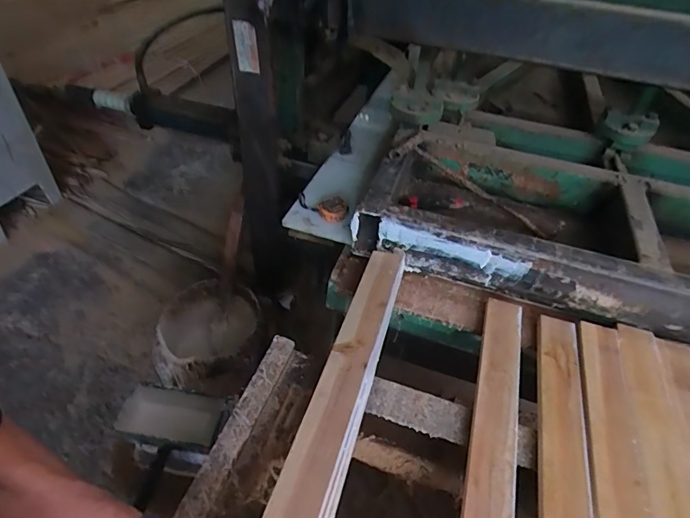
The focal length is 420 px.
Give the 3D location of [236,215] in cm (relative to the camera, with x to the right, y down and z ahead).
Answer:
(-31.5, -12.7, 122.2)

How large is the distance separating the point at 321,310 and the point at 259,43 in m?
0.923

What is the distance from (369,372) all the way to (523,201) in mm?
619

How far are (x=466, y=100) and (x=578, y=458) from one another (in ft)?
2.644

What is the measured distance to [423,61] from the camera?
94.0 cm

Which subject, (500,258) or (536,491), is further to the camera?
(500,258)

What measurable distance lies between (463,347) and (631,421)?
0.293 m

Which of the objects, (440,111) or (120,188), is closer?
(440,111)

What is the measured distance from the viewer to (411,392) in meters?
0.626

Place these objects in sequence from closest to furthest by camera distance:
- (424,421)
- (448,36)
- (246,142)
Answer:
(424,421)
(448,36)
(246,142)

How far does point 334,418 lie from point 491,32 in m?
0.705

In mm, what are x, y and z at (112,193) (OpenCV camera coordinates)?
(-1227, -344, 2226)

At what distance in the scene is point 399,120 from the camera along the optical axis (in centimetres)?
100.1

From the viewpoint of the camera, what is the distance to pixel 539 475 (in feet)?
1.742

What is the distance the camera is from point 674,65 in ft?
2.260

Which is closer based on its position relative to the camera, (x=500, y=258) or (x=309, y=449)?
(x=309, y=449)

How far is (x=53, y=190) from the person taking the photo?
215.7 centimetres

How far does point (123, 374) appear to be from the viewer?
153.1 centimetres

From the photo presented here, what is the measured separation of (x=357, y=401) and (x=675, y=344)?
56.9 cm

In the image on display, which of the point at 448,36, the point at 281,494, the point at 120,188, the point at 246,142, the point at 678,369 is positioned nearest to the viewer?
the point at 281,494

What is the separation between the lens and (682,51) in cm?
67.8

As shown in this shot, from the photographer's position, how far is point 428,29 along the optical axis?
0.892m

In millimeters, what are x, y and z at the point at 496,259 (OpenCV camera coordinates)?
(260, 1, 727)
